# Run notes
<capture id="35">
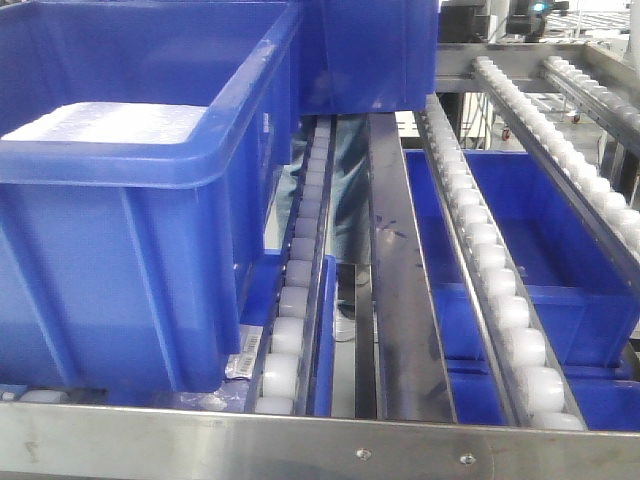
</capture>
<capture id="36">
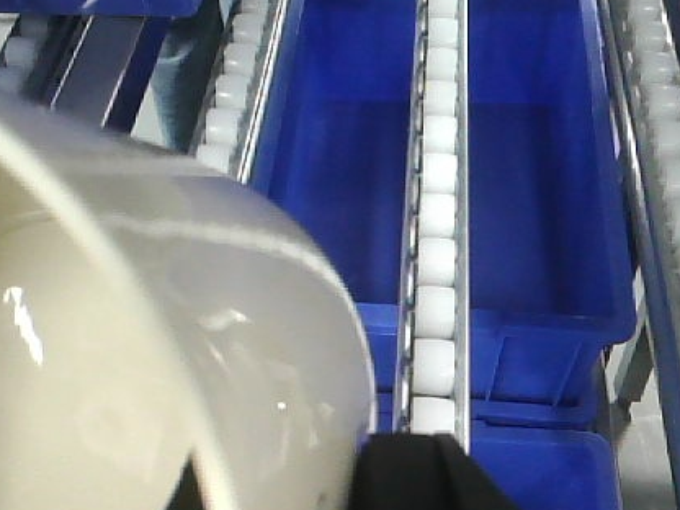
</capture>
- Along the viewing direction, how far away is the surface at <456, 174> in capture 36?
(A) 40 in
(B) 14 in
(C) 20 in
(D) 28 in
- (C)
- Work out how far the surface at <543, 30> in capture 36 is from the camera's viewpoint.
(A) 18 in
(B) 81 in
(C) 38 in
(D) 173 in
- (C)
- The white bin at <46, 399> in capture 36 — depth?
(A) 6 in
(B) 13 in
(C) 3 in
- (A)
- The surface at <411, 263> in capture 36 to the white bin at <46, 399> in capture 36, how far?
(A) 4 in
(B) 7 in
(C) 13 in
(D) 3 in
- (C)
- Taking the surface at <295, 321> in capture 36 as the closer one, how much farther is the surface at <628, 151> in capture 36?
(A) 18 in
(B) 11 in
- (A)
